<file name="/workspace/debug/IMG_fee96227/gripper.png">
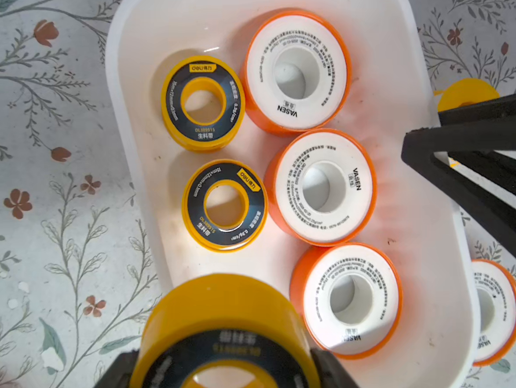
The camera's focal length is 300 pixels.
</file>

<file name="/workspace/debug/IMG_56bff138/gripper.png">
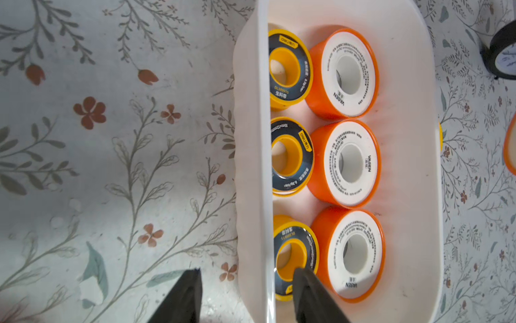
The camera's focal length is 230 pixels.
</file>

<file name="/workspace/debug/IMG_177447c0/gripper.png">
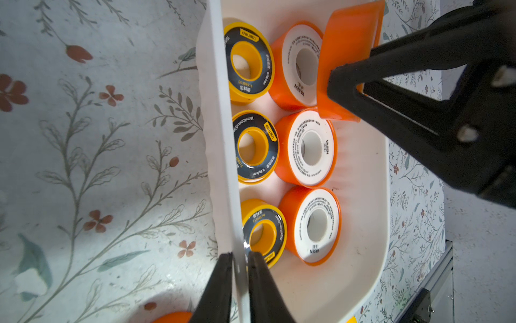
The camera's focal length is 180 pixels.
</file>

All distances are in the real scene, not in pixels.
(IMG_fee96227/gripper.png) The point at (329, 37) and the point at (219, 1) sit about 74 mm from each other.
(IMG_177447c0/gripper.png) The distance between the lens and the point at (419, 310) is 362 mm.
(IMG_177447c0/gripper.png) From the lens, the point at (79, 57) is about 105 mm away.
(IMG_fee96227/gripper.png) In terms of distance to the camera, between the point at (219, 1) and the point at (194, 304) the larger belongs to the point at (219, 1).
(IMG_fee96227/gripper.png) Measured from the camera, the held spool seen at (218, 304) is 79 mm away.
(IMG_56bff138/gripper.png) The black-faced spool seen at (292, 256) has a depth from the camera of 184 mm.
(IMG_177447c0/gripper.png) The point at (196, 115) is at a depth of 139 mm.
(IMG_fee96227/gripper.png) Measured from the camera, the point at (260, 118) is 199 mm away.
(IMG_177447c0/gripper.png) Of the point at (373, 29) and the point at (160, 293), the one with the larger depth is the point at (160, 293).
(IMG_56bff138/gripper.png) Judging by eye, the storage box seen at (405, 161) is 204 mm from the camera.
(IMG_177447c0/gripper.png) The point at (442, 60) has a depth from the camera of 79 mm.
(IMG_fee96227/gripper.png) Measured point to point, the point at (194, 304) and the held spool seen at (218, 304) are 7 mm apart.
